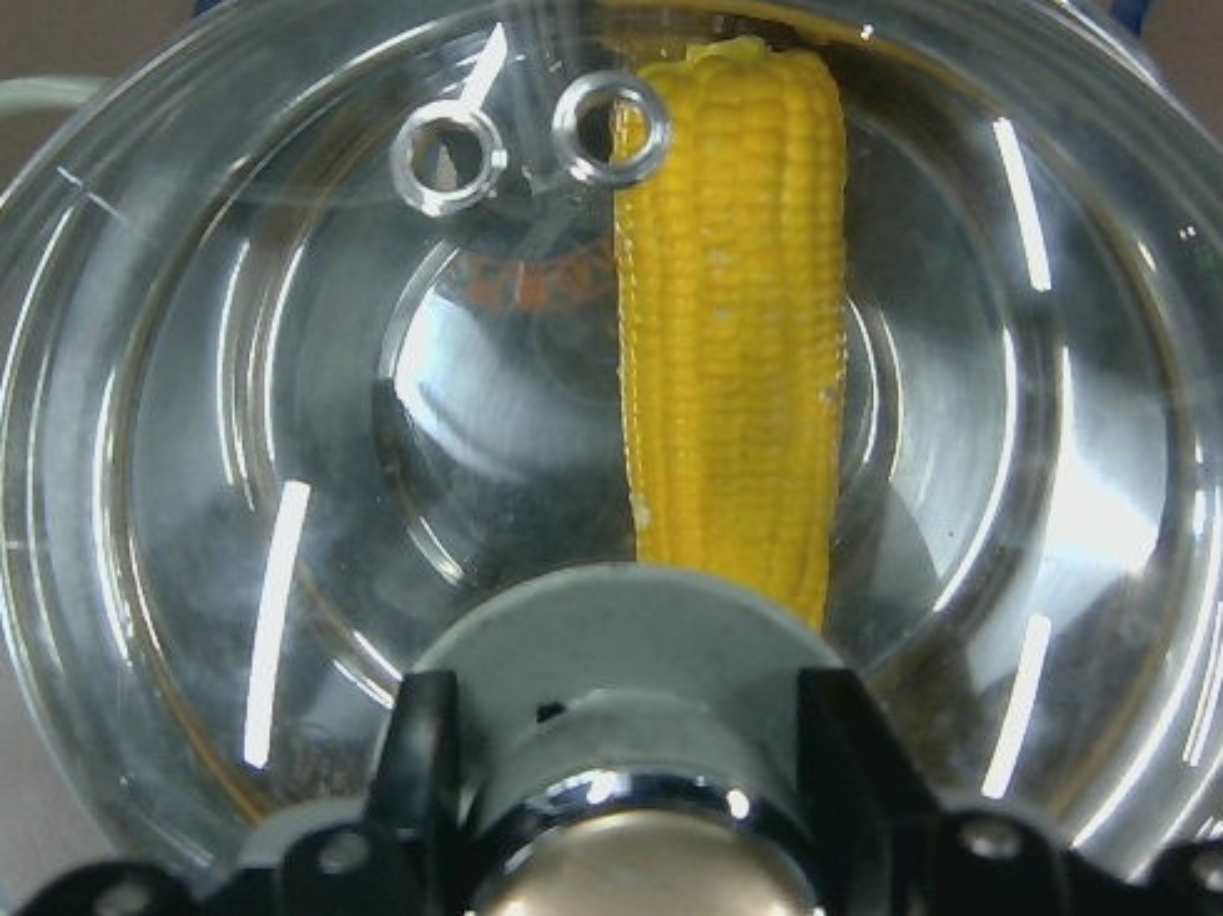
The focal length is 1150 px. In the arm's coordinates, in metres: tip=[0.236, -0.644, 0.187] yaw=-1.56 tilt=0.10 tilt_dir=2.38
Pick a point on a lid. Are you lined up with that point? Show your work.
Lid: at (283, 318)
Going straight down, the gripper lands at: (629, 742)
Offset right in the picture ≈ -0.080 m
Offset up in the picture ≈ 0.041 m
Picture right, in the arm's axes = (cos(yaw), sin(yaw)) = (cos(-1.56), sin(-1.56)) = (0.011, -1.000)
Picture up, in the arm's axes = (-sin(yaw), cos(yaw)) = (1.000, 0.011)
Move = offset right × picture right + offset up × picture up = -0.080 × (0.011, -1.000) + 0.041 × (1.000, 0.011) = (0.040, 0.080) m
Target = tip + move = (0.236, -0.644) + (0.040, 0.080) = (0.276, -0.564) m
Distance to move = √(0.040² + 0.080²) = 0.089 m
Lined up (within 0.02 m)? 0.089 ≥ 0.02, so no
